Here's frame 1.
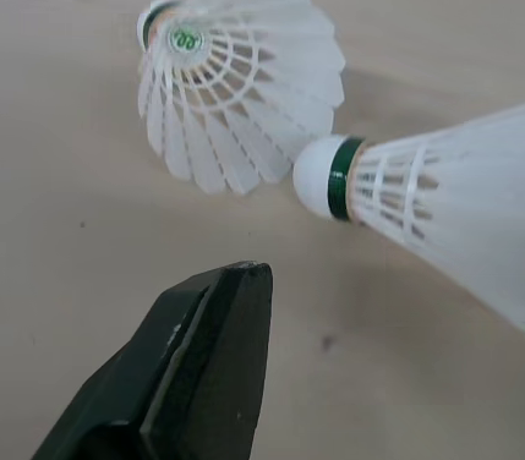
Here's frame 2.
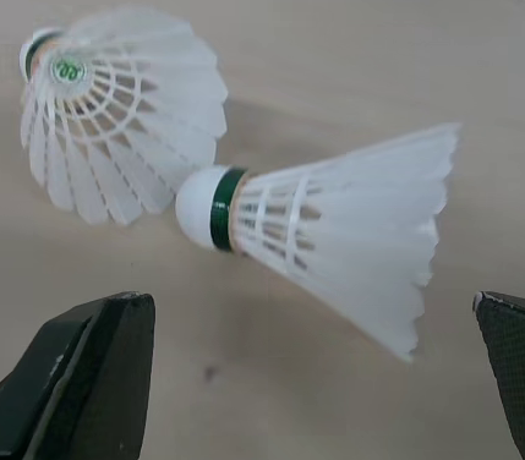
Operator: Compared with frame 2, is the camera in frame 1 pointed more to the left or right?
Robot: Left
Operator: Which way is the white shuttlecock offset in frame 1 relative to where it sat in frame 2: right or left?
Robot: Right
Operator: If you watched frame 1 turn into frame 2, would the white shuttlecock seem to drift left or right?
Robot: Left
